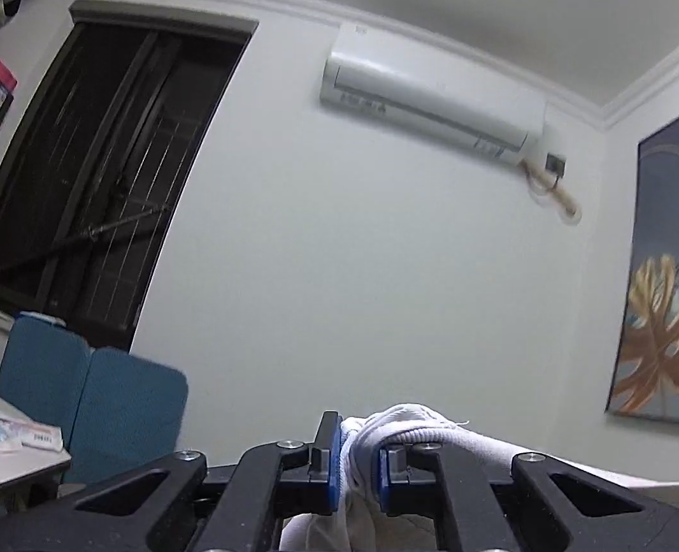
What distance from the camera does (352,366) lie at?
62.89 inches

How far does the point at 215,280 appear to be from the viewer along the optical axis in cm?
161.4

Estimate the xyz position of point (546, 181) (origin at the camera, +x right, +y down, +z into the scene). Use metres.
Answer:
(0.840, -0.399, 1.802)

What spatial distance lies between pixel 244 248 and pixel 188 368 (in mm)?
455

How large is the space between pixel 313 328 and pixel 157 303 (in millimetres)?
556

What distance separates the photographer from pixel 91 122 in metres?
1.791

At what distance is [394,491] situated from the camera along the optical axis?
0.095 m

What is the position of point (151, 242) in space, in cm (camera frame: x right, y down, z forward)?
(-69.4, -13.1, 166.7)

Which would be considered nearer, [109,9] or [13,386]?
[13,386]

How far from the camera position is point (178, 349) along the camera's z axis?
155.9 cm

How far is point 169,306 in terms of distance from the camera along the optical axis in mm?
1584

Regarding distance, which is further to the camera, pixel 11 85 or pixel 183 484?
pixel 11 85

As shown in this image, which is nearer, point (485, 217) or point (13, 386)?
point (13, 386)

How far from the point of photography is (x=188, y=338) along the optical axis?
156.8cm

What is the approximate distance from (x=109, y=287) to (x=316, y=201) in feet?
2.773

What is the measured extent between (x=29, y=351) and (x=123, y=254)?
516mm

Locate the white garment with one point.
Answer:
(405, 427)

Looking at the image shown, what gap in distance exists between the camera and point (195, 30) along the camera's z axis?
6.064 ft
